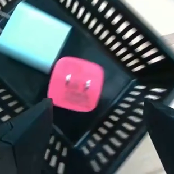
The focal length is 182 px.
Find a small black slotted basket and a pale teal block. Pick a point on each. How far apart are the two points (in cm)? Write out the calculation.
Small black slotted basket: pixel (171, 68), depth ≈ 12.8 cm
Pale teal block: pixel (33, 36), depth ≈ 14.3 cm
Gap across the image ≈ 10.5 cm
Depth gap = 14.3 − 12.8 = 1.5 cm
Total distance = √(gap across the image² + depth gap²) = √(10.5² + 1.5²) = 10.6 cm
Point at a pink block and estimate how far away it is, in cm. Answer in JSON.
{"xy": [76, 84], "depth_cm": 13.1}
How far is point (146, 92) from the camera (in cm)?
14.7
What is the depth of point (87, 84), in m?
0.13
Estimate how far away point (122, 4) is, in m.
0.12
